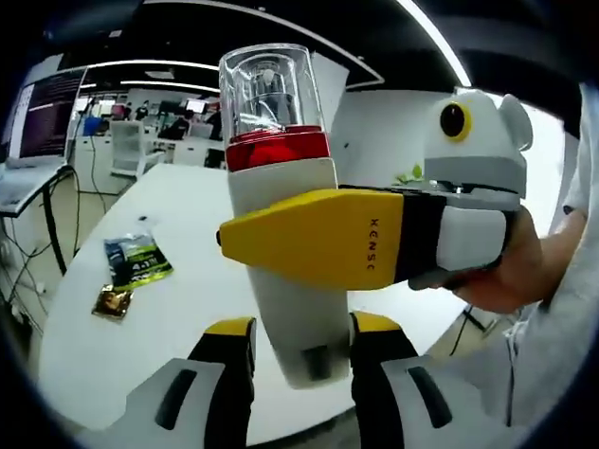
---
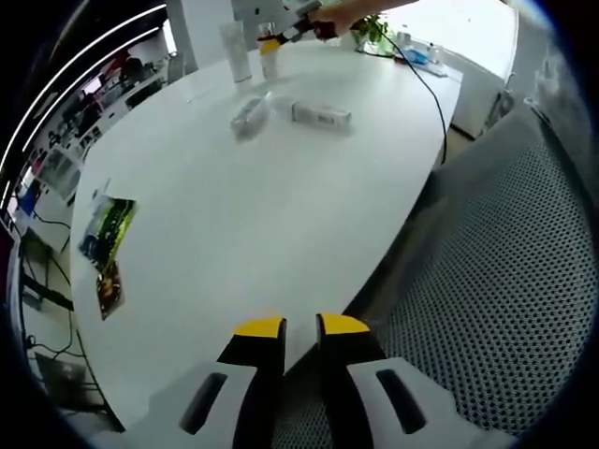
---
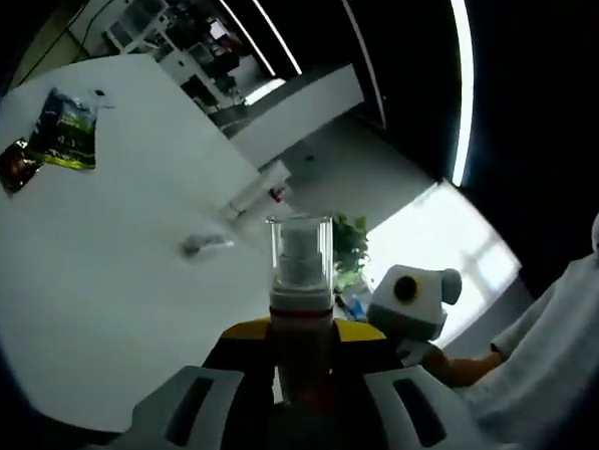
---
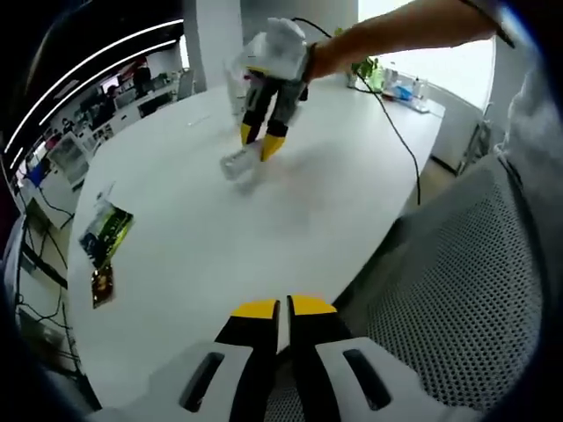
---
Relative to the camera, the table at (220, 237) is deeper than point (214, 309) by 5.6 centimetres.
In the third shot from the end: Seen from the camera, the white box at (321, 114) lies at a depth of 24.2 centimetres.
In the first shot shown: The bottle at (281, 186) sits 5.6 centimetres from the camera.
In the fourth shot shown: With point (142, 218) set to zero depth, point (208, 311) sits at -8.1 centimetres.
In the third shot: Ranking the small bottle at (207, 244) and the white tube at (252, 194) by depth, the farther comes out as the white tube.
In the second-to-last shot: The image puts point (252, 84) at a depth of 473.5 centimetres.
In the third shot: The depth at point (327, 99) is 274.6 centimetres.
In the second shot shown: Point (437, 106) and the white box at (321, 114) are 33.7 centimetres apart.
